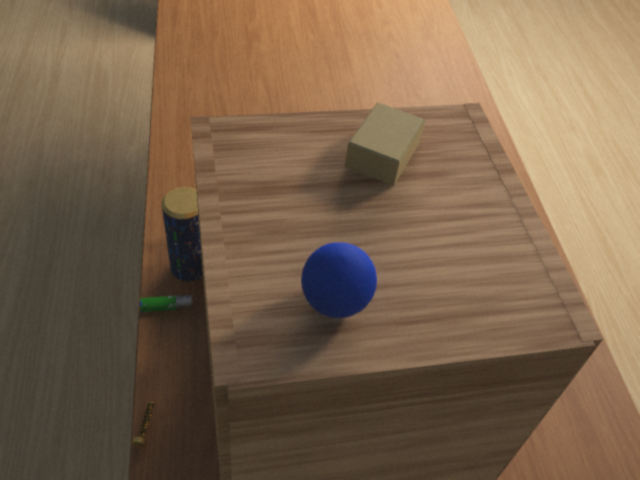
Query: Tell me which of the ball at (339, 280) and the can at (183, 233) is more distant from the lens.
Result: the can
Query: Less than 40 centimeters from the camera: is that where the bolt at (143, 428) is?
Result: no
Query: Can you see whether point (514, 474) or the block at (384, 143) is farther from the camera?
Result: point (514, 474)
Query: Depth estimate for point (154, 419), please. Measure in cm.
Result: around 76.8 centimeters
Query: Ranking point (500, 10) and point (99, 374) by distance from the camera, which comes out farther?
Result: point (500, 10)
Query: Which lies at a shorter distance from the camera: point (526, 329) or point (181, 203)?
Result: point (526, 329)
